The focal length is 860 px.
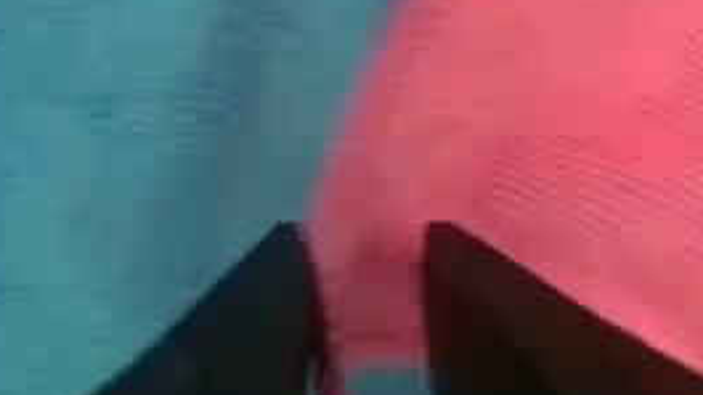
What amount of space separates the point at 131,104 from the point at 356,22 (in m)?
0.040

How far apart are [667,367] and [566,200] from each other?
0.163 feet

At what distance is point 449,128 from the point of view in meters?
0.117

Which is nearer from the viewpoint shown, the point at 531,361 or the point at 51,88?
the point at 531,361

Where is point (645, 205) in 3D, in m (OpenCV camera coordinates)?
(0.041, 0.001, 0.124)

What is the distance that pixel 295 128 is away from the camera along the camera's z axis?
142 millimetres

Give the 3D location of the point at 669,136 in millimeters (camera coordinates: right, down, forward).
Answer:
(45, -9, 127)

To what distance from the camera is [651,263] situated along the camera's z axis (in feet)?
0.408

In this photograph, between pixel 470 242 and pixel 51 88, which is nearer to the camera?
pixel 470 242

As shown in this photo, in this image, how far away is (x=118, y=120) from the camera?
0.136 meters

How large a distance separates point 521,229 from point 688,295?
0.027 meters

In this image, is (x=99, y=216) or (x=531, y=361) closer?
(x=531, y=361)

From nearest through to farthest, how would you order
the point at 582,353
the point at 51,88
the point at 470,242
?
the point at 582,353 < the point at 470,242 < the point at 51,88

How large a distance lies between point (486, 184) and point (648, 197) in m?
0.024

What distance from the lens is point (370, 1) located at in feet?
0.475

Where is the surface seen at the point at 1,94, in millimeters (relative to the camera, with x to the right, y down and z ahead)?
(-55, -16, 132)

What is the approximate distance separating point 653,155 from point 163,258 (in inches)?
2.95

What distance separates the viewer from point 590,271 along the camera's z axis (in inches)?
4.80

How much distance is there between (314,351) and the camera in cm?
10.7

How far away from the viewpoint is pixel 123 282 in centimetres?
13.5

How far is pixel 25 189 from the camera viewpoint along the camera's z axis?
13.2 centimetres

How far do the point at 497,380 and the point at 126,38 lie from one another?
3.25 inches

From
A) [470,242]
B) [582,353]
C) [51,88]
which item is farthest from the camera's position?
[51,88]
